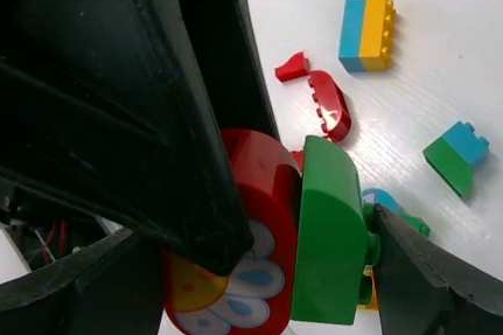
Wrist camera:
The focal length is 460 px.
**Approaching the green-cyan brick at (454, 154) to sweep it over to the blue-yellow brick at (367, 30): come at it from the left or right, in camera terms?**
right

**With y measured downward from the top of the image, whose center has the lower y number, the green lego at (328, 231) or the green-cyan brick at (454, 154)?**
the green-cyan brick

**Suppose a detector swapped the horizontal pixel positions of the blue-yellow brick at (367, 30) and the green-cyan brick at (454, 154), with x growing rightward. Would the x-value it gives the green-cyan brick at (454, 154) be too small or too large?**
too small

**Switching sharp focus from the blue-yellow brick at (367, 30) to the green lego at (328, 231), should the focus distance move nearer or farther?**
nearer

**Applying a synthetic depth-of-field filter focused right near the lens, which would lose less detail, the green lego at (328, 231) or the blue-yellow brick at (367, 30)?**
the green lego

**Which way, left or right, should the green lego at (328, 231) be pushed, as seen from the camera, to bring it to the middle of the picture?**
left

